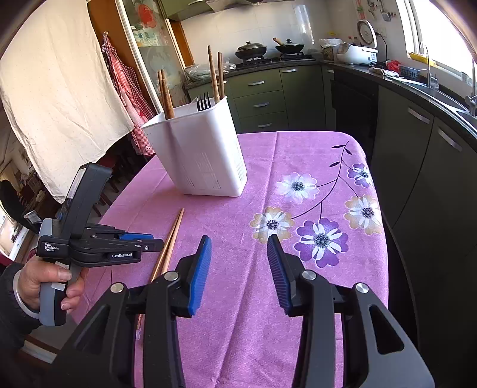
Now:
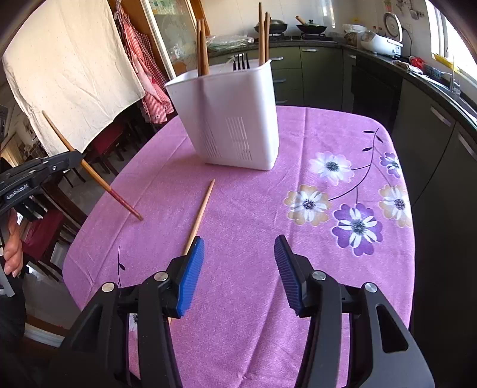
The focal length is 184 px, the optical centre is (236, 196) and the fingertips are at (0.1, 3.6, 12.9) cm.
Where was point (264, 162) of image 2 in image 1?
[232, 189]
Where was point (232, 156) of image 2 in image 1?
[204, 186]
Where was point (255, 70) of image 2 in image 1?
[210, 110]
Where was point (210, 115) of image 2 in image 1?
[180, 152]
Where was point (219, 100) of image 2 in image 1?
[185, 139]
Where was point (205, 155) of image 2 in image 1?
[182, 187]
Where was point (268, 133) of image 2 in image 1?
[230, 164]
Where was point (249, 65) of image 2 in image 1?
[210, 103]
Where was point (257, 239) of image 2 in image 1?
[225, 258]
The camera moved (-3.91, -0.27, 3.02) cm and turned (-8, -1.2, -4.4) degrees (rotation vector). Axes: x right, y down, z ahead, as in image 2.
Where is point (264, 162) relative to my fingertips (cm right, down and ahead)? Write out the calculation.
Same point in image 1: (232, 189)
Lens distortion: small
Without the rotation = (232, 189) rotated by (8, 1.2, 4.4) degrees = (237, 163)
Shift in x = 237 - 264 = -27 px
Pixels from centre = 237 - 236 = 1 px
Depth = (focal length · move right - pixels from centre · move ahead) / shift = (184 · (-3.91) - 1 · 3.02) / (-27) = (-719.44 - 3.02) / (-27) = -722.46 / (-27) = 26.8 cm
Right of the camera ≈ 4.1 cm
Down from the camera ≈ -5.1 cm
Offset = (right, down, depth) - fingertips = (4.1, -5.1, 26.8) - (0.1, 3.6, 12.9) = (4.0, -8.7, 13.9) cm
Would closing now pinch that exact spot? no
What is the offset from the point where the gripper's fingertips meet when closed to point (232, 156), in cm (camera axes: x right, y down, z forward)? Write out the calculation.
Same point in image 1: (204, 186)
Lens distortion: small
Without the rotation = (204, 186) rotated by (8, 1.2, 4.4) degrees = (209, 158)
Shift in x = 209 - 232 = -23 px
Pixels from centre = 209 - 236 = -27 px
Depth = (focal length · move right - pixels from centre · move ahead) / shift = (184 · (-3.91) - (-27) · 3.02) / (-23) = (-719.44 - (-81.54)) / (-23) = -637.9 / (-23) = 27.7 cm
Right of the camera ≈ -0.6 cm
Down from the camera ≈ -6.2 cm
Offset = (right, down, depth) - fingertips = (-0.6, -6.2, 27.7) - (0.1, 3.6, 12.9) = (-0.7, -9.8, 14.8) cm
Would closing now pinch that exact spot? no
